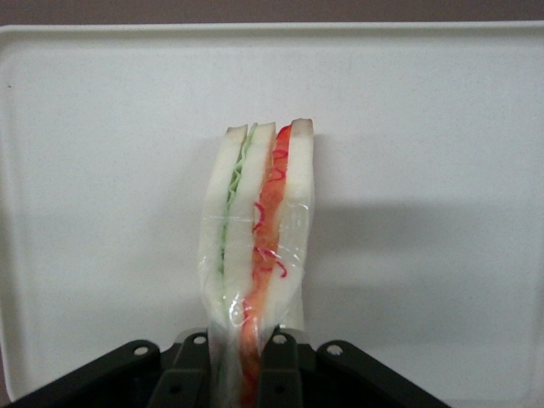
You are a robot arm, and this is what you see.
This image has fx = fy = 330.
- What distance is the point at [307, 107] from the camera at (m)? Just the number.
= 0.204
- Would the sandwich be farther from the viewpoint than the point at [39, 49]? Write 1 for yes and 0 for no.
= 0
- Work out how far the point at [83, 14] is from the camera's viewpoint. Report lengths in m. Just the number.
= 0.200
